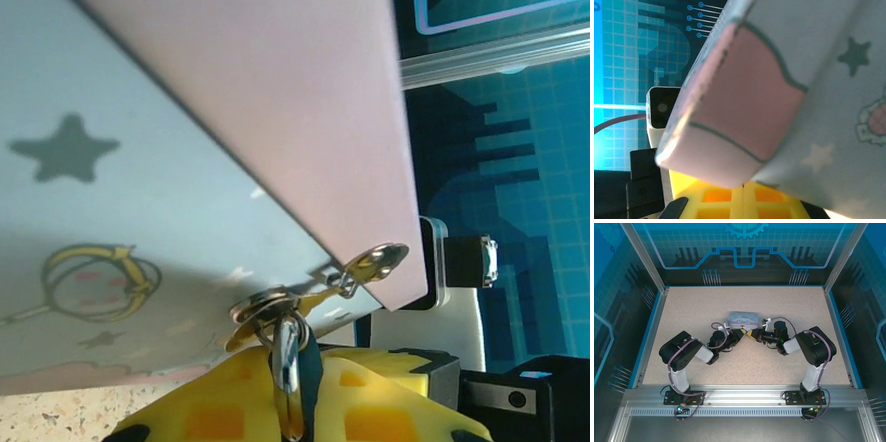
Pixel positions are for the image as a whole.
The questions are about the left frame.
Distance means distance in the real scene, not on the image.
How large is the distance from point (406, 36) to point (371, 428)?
0.713 m

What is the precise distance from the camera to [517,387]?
6.20 inches

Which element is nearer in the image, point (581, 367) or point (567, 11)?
point (581, 367)

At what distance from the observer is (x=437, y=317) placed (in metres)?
0.186

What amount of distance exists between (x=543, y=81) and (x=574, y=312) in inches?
14.54

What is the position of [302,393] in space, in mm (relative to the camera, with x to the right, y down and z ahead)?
(1, 29, 71)

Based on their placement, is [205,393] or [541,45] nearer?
[205,393]

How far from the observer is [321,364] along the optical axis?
8.2 cm

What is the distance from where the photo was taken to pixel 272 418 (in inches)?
2.56

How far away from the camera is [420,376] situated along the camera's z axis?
0.389 ft

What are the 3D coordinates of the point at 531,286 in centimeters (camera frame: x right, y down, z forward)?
(35.7, 9.9, 63.0)

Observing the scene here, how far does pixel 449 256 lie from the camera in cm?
18.6

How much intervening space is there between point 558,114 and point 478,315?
0.628 metres

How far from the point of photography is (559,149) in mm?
659

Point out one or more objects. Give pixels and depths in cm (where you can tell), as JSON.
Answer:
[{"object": "key", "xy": [287, 363], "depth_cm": 7.1}, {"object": "tin box", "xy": [164, 162]}, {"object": "small metal ring", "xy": [264, 306]}]

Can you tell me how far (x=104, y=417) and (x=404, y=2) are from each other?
2.098 ft

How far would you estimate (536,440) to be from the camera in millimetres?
147

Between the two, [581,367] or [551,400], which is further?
[581,367]
